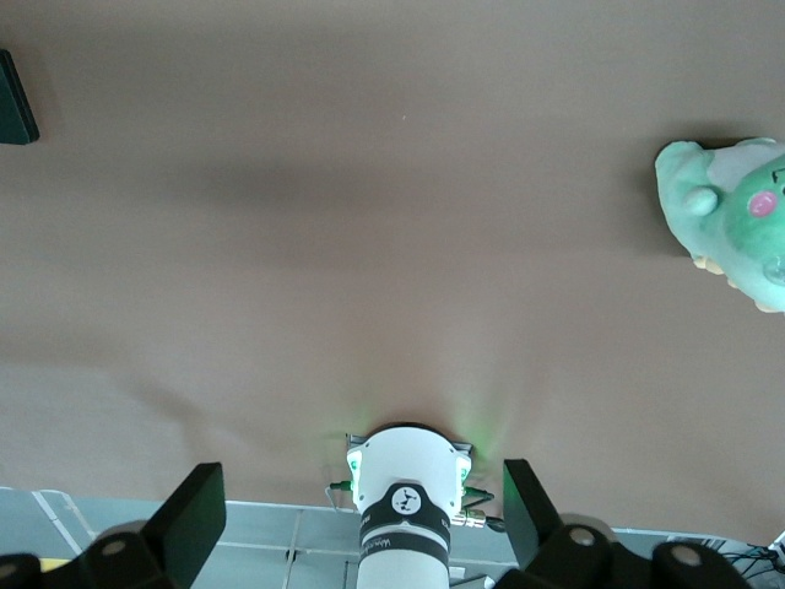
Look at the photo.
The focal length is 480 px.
how much left or right till im lined up with the green plush toy
No need to be exact. Write numbers in words.
right twenty-seven centimetres

Is the green plush toy higher or lower than the gripper's aim point in the wrist camera, and by what distance? No need to be exact. Write numbers in words.
up eleven centimetres

Is the gripper going to be short of the green plush toy even after moving 10 centimetres in the direction it points? (Y/N)
Y

